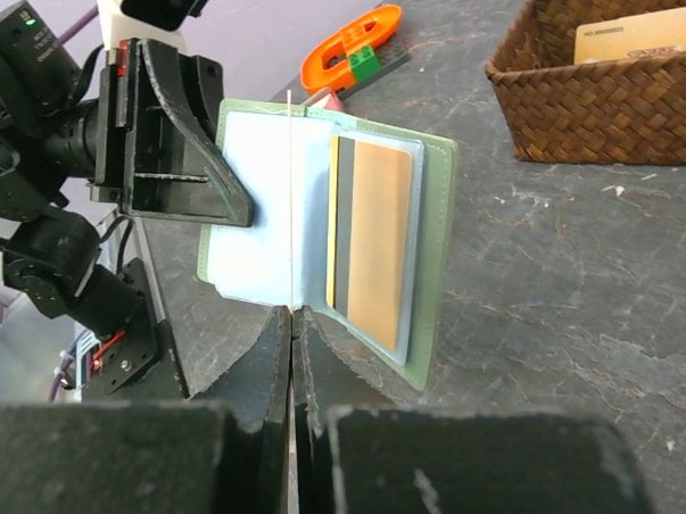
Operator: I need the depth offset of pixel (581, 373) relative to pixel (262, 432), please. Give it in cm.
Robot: Roughly 22.3 cm.
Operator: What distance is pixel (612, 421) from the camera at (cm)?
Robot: Roughly 24.6 cm.
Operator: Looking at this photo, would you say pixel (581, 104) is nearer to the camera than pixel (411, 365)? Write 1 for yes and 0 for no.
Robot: 0
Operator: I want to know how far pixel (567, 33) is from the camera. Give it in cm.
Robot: Roughly 38.0 cm.
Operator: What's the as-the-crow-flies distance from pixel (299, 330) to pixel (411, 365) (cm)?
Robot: Roughly 10.0 cm.
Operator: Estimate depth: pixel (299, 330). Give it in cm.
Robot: Roughly 11.9 cm.
